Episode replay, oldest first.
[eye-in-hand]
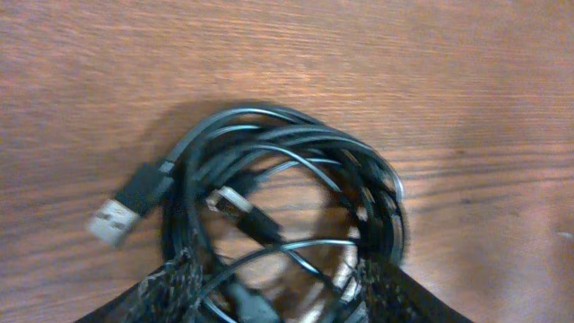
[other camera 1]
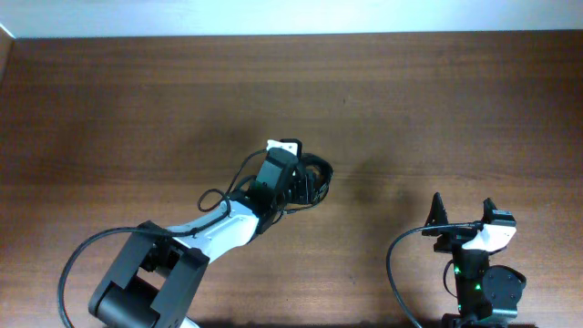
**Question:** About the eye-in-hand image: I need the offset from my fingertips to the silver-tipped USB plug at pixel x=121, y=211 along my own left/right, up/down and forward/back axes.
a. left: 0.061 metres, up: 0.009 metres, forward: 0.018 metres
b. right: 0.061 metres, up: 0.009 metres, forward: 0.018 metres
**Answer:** a

